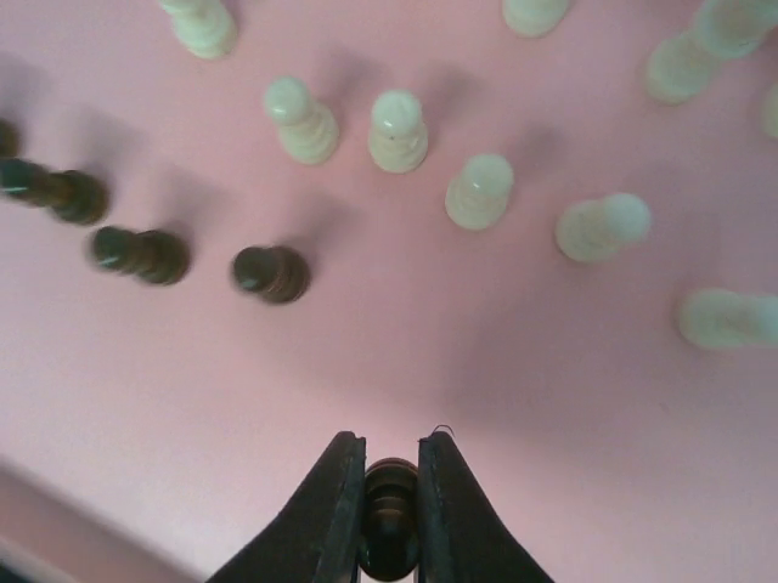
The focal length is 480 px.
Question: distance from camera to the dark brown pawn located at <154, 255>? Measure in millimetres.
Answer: Roughly 120 mm from the viewpoint.

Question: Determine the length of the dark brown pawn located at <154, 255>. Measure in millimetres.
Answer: Somewhere around 26 mm.

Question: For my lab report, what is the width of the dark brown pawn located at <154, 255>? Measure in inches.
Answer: Looks like 0.4 in.

